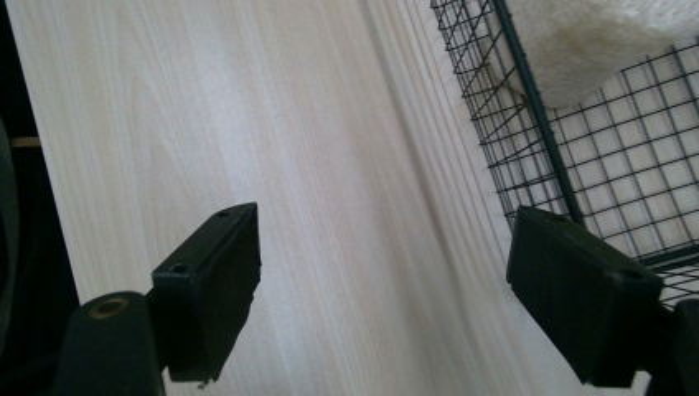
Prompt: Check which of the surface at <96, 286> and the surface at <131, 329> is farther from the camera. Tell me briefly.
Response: Farther: the surface at <96, 286>

